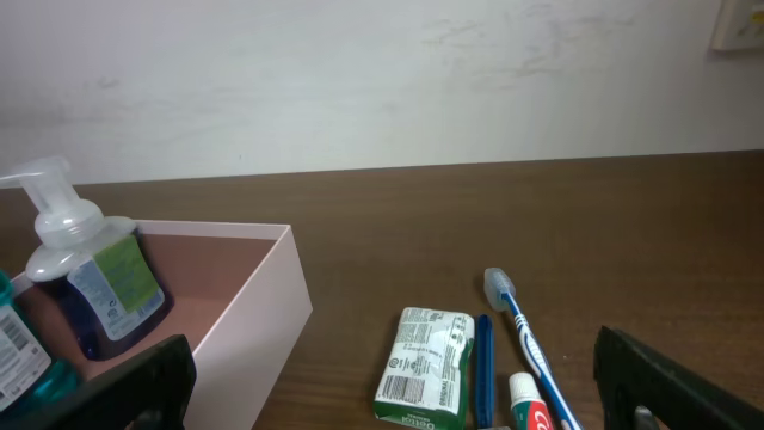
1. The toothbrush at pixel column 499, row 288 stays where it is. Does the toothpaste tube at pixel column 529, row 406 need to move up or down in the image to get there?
Up
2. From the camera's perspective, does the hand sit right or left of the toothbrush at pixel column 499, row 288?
Left
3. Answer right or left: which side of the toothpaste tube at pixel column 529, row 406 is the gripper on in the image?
Left
